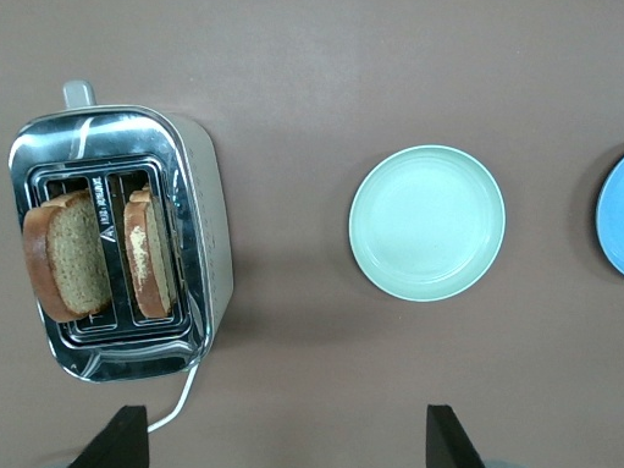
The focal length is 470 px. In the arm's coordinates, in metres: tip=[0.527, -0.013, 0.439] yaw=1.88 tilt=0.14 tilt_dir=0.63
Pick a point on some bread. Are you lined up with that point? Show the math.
Bread: pixel (64, 252)
Spot straight below the gripper: (295, 209)
Gap right in the picture ≈ -0.189 m
Gap up in the picture ≈ 0.004 m
Picture right, in the arm's axes = (cos(yaw), sin(yaw)) = (cos(1.88), sin(1.88)) = (-0.304, 0.953)
Picture up, in the arm's axes = (-sin(yaw), cos(yaw)) = (-0.953, -0.304)
Move = gap right × picture right + gap up × picture up = -0.189 × (-0.304, 0.953) + 0.004 × (-0.953, -0.304) = (0.054, -0.181) m
Goal = tip + move = (0.527, -0.013) + (0.054, -0.181) = (0.581, -0.194) m
Distance to move = √(0.054² + (-0.181)²) = 0.189 m
Lined up (within 0.02 m)? 0.189 ≥ 0.02, so no
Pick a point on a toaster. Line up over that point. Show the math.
Toaster: pixel (112, 150)
Spot straight below the gripper: (295, 209)
Gap right in the picture ≈ -0.151 m
Gap up in the picture ≈ 0.084 m
Picture right, in the arm's axes = (cos(yaw), sin(yaw)) = (cos(1.88), sin(1.88)) = (-0.304, 0.953)
Picture up, in the arm's axes = (-sin(yaw), cos(yaw)) = (-0.953, -0.304)
Move = gap right × picture right + gap up × picture up = -0.151 × (-0.304, 0.953) + 0.084 × (-0.953, -0.304) = (-0.034, -0.169) m
Goal = tip + move = (0.527, -0.013) + (-0.034, -0.169) = (0.493, -0.182) m
Distance to move = √((-0.034)² + (-0.169)²) = 0.172 m
Already lined up (within 0.02 m)? 0.172 ≥ 0.02, so no
